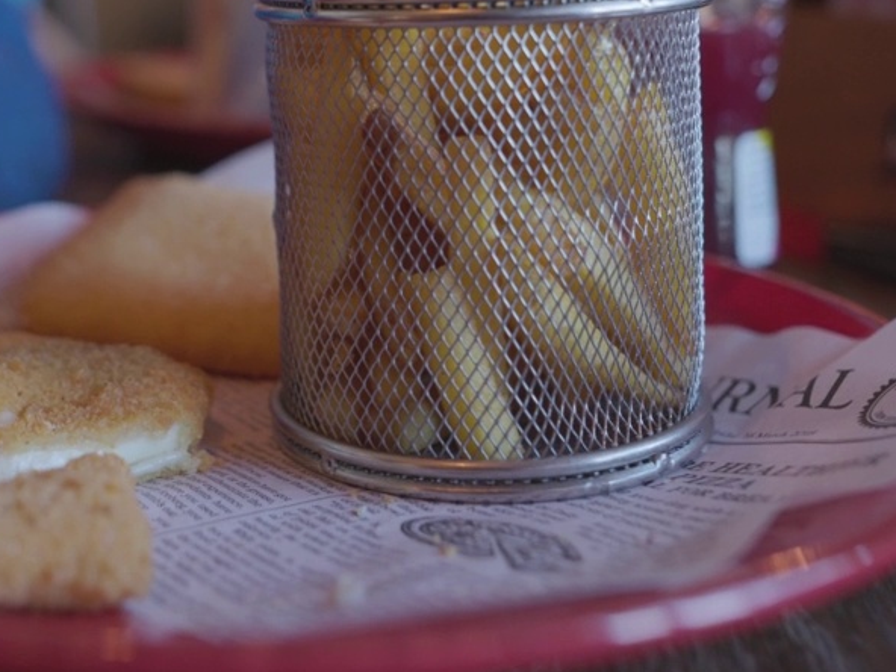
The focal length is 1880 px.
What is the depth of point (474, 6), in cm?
32.9
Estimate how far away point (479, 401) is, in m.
0.332
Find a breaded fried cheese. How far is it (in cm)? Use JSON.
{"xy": [17, 421], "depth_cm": 34.3}
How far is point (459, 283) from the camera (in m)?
0.336
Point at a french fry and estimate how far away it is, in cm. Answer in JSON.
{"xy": [660, 211], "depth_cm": 34.8}
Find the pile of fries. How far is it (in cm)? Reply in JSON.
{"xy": [479, 215], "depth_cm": 33.5}
